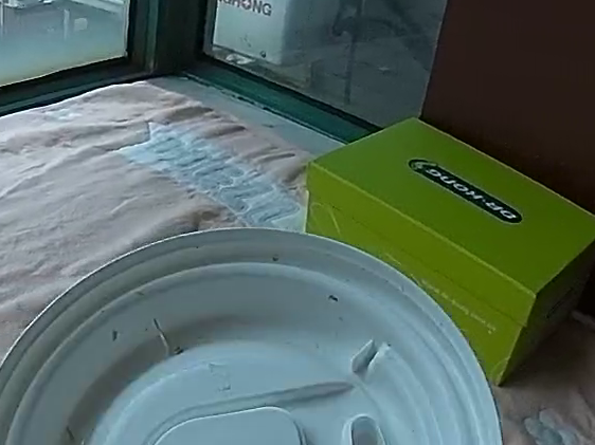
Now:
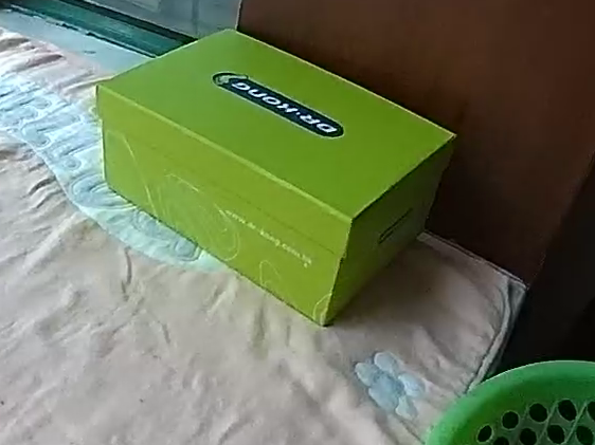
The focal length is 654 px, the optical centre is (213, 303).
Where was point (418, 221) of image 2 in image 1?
[574, 300]
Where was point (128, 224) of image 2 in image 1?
hidden
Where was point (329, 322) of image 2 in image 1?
[503, 382]
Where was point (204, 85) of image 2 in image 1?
[402, 169]
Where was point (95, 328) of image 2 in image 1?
hidden
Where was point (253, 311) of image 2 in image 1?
hidden
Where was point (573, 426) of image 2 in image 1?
out of view
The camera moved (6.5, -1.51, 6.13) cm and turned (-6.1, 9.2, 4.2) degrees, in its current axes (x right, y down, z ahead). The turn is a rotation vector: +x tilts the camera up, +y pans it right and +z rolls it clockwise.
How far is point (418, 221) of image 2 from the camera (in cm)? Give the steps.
In image 1: (574, 300)
Lens distortion: too large to triangulate
Depth by eye: about 45.2 cm
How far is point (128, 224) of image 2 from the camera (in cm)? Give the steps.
In image 1: hidden, so can't triangulate
Depth by eye: about 45.3 cm
